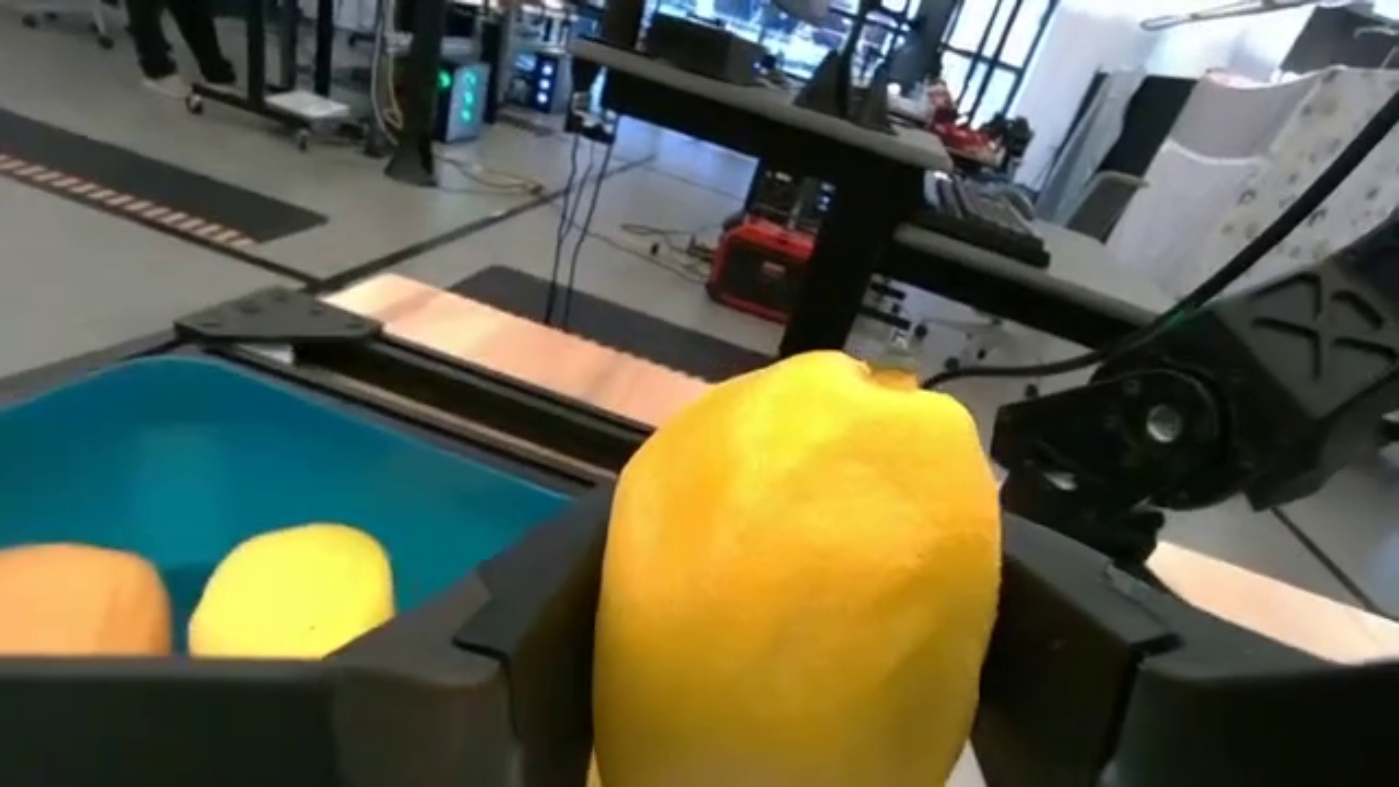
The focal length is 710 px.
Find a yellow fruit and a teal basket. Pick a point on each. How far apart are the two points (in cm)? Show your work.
Yellow fruit: at (803, 558), depth ≈ 6.9 cm
Teal basket: at (171, 457), depth ≈ 19.6 cm
Offset in the image plane ≈ 15.9 cm
Depth offset = 19.6 − 6.9 = 12.7 cm
Distance = √(offset in the image plane² + depth offset²) = √(15.9² + 12.7²) = 20.3 cm
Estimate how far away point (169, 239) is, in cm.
221.7
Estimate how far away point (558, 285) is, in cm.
279.5
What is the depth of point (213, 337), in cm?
28.7
